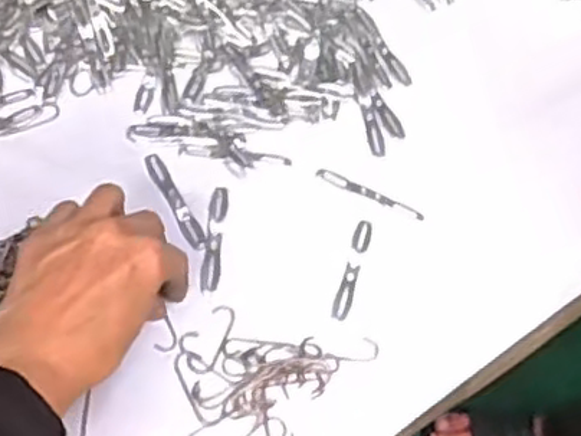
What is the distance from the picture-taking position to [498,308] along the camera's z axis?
1.713ft

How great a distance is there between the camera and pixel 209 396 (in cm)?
47.4

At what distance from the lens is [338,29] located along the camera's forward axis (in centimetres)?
60.6

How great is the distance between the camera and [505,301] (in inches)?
20.68

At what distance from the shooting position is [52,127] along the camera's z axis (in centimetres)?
53.5

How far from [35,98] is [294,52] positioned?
174 mm

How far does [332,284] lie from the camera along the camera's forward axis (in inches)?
20.44

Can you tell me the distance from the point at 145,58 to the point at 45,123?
0.080 meters

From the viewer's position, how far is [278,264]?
1.705 ft

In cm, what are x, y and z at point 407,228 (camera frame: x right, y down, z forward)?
(6.8, 0.6, 54.4)

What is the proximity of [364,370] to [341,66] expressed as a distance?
0.207 metres

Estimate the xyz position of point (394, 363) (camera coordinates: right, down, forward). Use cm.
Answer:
(5.5, 8.0, 50.0)

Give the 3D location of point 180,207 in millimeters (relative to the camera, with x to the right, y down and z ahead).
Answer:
(-68, -6, 523)

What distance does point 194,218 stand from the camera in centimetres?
52.2

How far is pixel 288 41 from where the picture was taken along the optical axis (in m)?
0.595

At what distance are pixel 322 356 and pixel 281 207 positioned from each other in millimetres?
96
